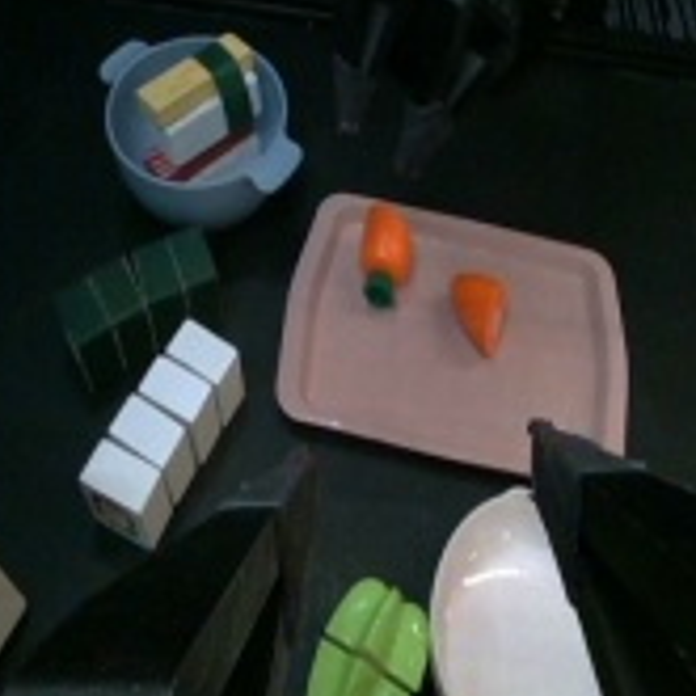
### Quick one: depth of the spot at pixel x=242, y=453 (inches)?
15.4

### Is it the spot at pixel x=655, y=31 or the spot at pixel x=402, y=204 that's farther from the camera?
spot at pixel x=655, y=31

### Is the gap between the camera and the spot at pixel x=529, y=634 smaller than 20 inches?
yes

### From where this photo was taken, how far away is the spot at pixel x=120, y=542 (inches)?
14.4

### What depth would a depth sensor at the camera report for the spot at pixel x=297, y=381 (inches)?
16.0

